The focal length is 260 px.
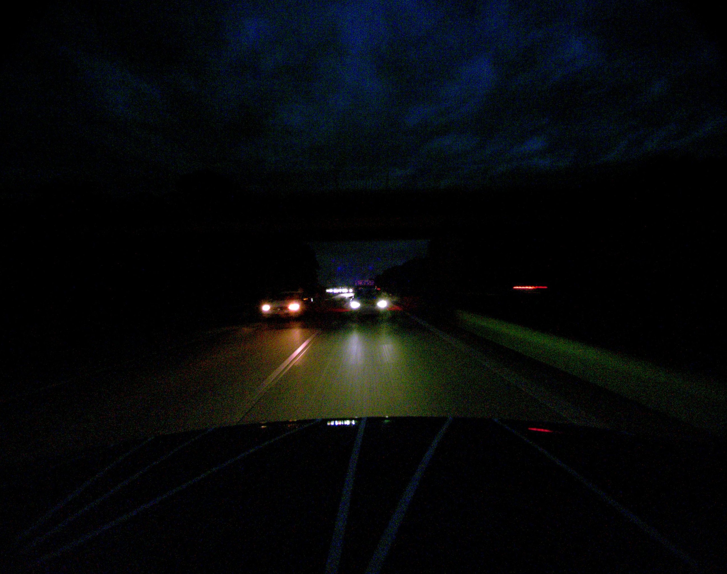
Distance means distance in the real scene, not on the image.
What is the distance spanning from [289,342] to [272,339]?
877mm

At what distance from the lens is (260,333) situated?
32.0 feet

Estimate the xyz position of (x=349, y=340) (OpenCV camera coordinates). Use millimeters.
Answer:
(-470, 1585, 7921)

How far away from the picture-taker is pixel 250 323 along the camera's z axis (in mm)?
12634

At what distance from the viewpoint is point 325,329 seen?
10192 mm

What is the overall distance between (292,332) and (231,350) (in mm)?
2696

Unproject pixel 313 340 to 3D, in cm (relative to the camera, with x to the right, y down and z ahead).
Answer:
(-161, 162, 808)

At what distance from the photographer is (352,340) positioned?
8.21 meters

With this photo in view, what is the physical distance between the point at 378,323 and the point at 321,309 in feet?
31.3

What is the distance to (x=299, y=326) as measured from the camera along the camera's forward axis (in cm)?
1108

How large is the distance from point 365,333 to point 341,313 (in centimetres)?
728

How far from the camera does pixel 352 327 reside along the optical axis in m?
10.6

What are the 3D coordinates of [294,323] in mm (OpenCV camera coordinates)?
(-3430, 1632, 12508)

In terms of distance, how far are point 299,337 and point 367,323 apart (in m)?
3.51

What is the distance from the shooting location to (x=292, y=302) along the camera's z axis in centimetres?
1342

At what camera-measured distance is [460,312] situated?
9216 mm

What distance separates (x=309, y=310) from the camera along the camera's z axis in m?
15.2

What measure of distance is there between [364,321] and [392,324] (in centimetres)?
152
